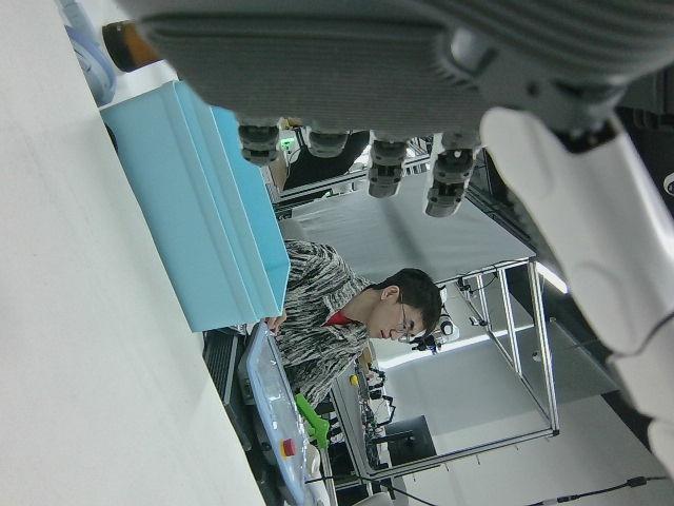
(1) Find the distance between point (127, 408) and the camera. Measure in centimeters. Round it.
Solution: roughly 45 cm
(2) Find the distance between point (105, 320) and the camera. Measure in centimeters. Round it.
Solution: roughly 45 cm
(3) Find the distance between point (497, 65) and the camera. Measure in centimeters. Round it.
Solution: roughly 8 cm
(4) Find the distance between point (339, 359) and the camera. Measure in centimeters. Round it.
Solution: roughly 165 cm
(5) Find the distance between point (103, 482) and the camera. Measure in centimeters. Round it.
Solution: roughly 39 cm
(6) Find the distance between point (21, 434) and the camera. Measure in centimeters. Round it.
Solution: roughly 32 cm
